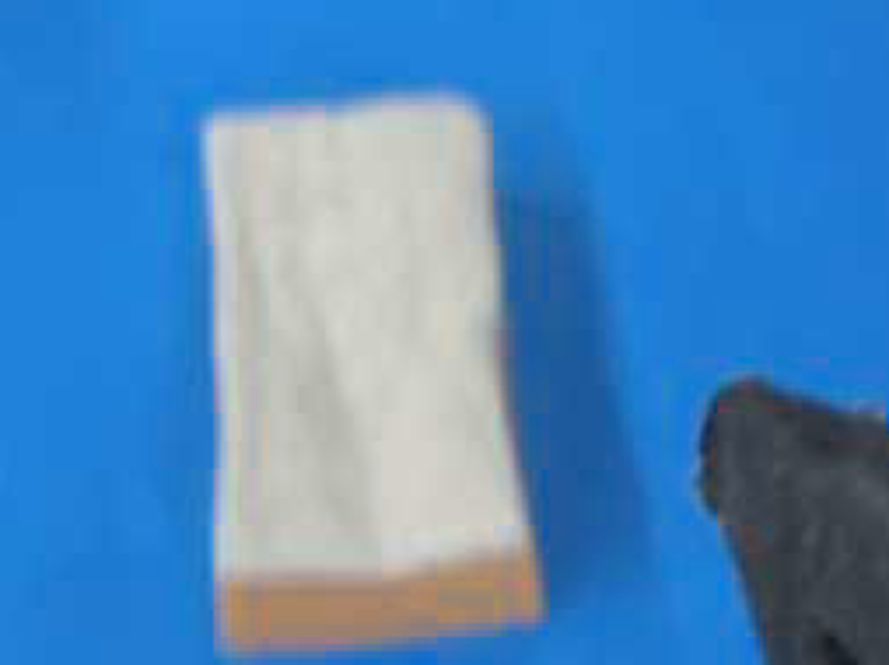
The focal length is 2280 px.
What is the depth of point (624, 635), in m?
0.417
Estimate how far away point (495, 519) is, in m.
0.405
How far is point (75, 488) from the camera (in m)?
0.444
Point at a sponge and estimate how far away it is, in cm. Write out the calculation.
Pixel: (358, 372)
Edges: (215, 387), (505, 361)
Apparent size = √((505 − 215)² + (387 − 361)²) = 291 px
Real size ≈ 5.4 cm
Depth = focal length × real size ÷ apparent size = 2280 × 5.4 ÷ 291 = 42.3 cm
